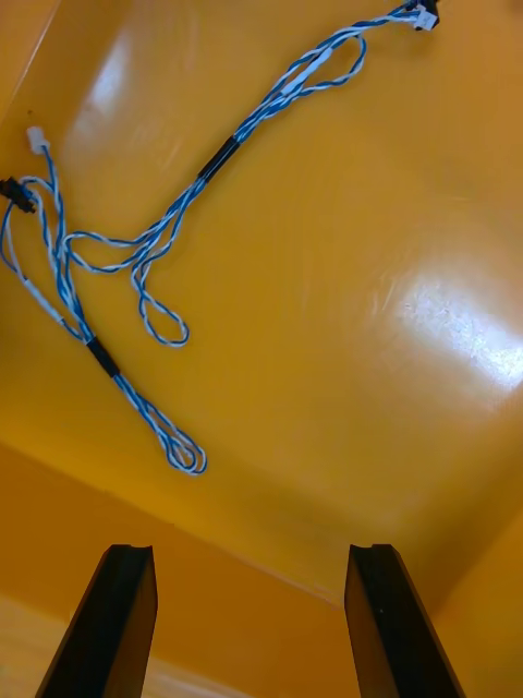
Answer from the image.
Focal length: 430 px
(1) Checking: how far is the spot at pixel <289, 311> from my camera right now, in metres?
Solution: Close to 0.186 metres.
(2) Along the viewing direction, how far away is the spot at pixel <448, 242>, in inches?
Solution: The depth is 7.2 inches.
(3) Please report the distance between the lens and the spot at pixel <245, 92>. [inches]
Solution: It's roughly 6.4 inches from the lens.
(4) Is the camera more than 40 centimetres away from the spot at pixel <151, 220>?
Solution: No.
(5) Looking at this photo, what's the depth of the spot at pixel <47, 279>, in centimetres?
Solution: 17.4 centimetres from the camera.
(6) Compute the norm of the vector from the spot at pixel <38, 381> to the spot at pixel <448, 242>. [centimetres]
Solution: Around 18.6 centimetres.
